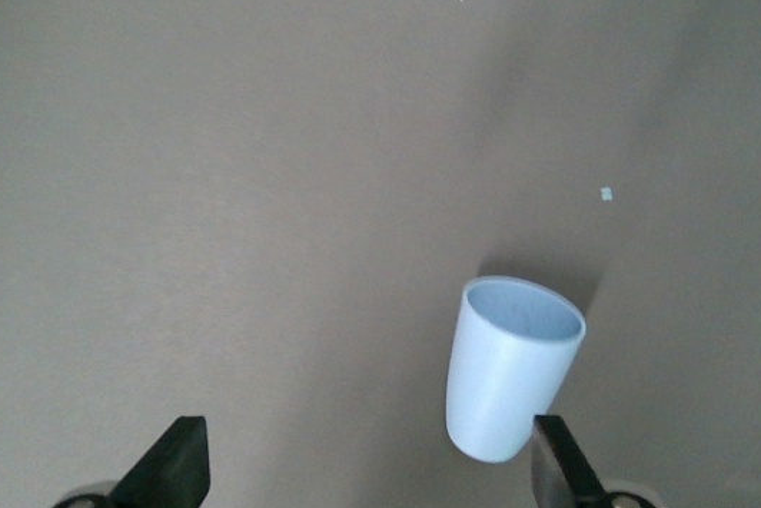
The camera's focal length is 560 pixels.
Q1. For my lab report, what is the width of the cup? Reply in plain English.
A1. Close to 6.7 centimetres.

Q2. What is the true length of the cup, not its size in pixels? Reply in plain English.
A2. It's 12.0 centimetres long.

